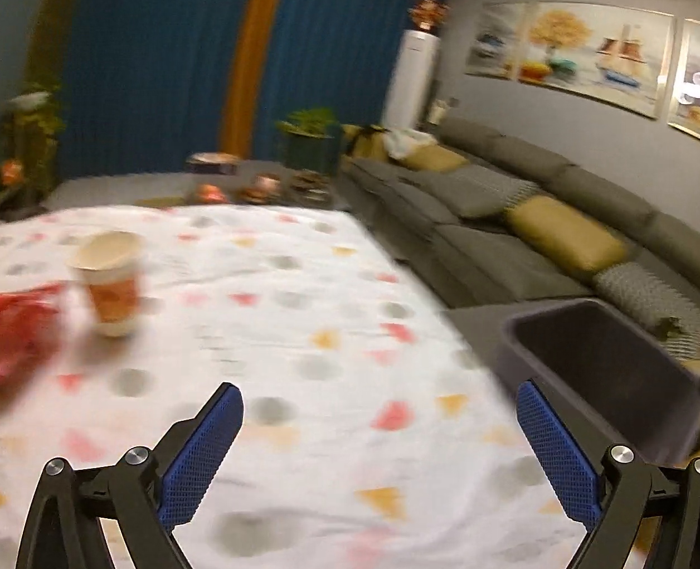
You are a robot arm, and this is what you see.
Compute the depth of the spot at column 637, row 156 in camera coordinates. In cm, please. It's 132.5 cm away.
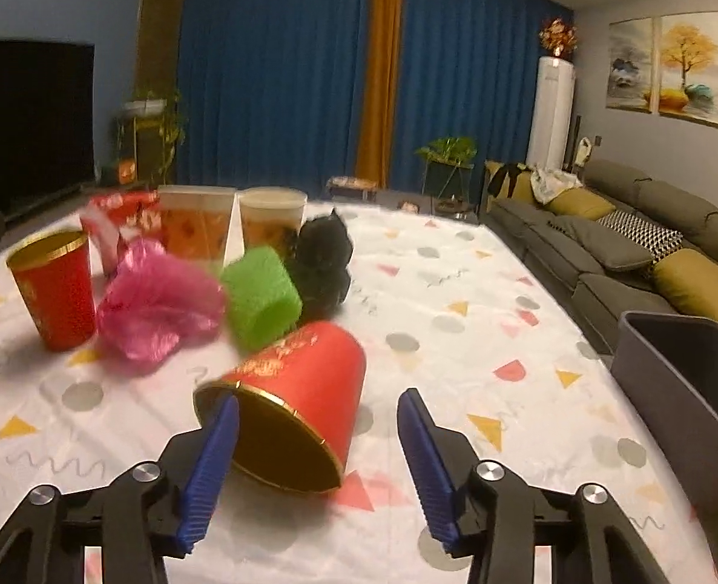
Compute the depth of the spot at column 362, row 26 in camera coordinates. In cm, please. It's 267.1 cm away.
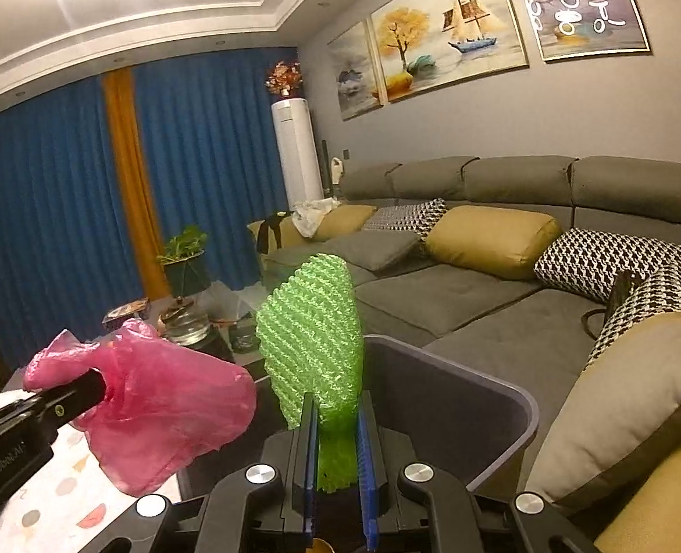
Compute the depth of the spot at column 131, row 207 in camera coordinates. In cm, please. It's 282.1 cm away.
